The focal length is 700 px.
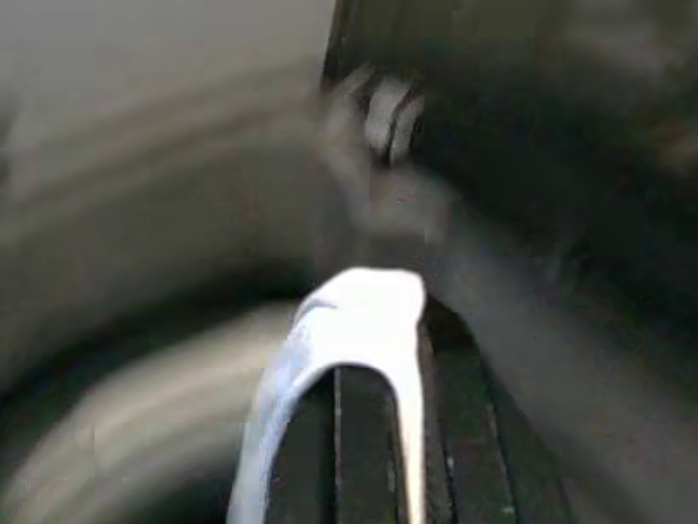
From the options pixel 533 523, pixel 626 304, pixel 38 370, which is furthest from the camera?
pixel 38 370

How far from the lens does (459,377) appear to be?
0.084 meters

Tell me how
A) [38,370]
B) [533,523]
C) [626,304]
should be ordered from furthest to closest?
[38,370], [626,304], [533,523]

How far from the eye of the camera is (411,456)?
0.246 feet

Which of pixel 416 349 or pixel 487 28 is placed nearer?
pixel 416 349

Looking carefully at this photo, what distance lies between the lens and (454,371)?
8.4cm

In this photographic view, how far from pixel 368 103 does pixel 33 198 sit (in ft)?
0.539

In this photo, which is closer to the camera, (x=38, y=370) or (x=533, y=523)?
(x=533, y=523)

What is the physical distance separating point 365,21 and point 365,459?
0.984 ft

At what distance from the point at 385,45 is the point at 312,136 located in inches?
2.24

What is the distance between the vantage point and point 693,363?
0.252 meters

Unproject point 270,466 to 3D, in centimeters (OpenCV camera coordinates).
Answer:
(-0.9, 2.2, 7.8)

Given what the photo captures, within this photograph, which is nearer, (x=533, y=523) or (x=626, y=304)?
(x=533, y=523)

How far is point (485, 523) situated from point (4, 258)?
0.875 ft

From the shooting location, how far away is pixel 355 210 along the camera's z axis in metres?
0.331

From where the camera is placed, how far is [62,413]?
33.8 cm

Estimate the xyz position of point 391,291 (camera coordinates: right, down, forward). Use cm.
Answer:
(0.6, 0.4, 9.8)

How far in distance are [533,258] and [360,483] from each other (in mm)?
235

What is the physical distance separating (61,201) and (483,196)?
184mm

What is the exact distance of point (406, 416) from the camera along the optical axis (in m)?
0.078

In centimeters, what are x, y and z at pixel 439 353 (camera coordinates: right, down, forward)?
(1.1, 1.1, 8.7)

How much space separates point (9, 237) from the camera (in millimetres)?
284

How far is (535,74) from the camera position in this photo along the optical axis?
28.4cm
